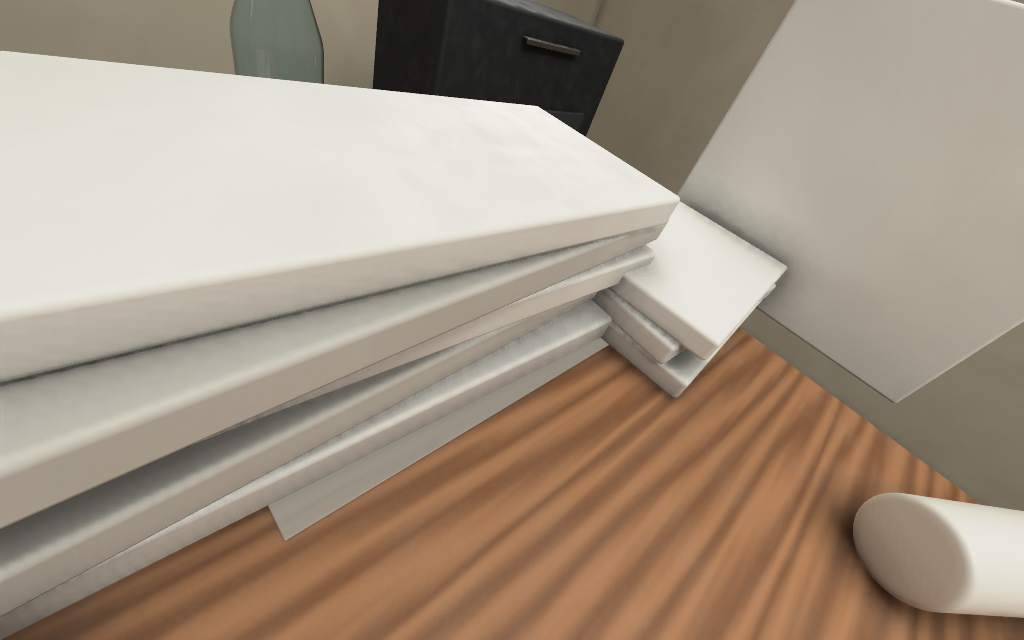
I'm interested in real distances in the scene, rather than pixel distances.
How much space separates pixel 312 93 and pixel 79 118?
11.8 centimetres

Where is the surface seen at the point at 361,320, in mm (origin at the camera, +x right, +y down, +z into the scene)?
(-61, 0, 162)

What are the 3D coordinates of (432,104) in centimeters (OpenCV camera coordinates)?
(-6.0, -16.2, 30.3)

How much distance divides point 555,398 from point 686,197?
37.8 cm

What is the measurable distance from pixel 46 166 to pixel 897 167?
59.4cm

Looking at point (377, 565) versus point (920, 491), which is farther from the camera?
point (920, 491)

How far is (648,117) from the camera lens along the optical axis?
197.4 centimetres

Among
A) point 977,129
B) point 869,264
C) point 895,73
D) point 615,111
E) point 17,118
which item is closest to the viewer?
point 17,118

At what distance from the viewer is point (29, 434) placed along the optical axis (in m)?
0.101

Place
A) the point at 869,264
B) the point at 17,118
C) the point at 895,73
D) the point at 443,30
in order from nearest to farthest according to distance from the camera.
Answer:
the point at 17,118
the point at 895,73
the point at 869,264
the point at 443,30

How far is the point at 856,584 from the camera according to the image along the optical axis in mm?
264

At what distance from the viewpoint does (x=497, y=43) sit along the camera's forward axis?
87.8 centimetres

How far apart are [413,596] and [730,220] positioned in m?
0.518

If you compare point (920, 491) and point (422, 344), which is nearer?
point (422, 344)

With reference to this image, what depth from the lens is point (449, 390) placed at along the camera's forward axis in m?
0.247

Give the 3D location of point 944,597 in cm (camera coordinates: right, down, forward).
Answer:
(25.1, 16.1, 23.3)

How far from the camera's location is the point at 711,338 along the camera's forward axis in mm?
306

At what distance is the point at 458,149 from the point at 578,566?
255 mm

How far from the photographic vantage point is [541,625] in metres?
0.195

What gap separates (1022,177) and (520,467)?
48.3 centimetres

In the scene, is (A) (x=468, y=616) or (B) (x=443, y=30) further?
(B) (x=443, y=30)

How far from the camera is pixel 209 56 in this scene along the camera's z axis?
115.9 centimetres

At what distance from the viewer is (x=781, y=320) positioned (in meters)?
0.498
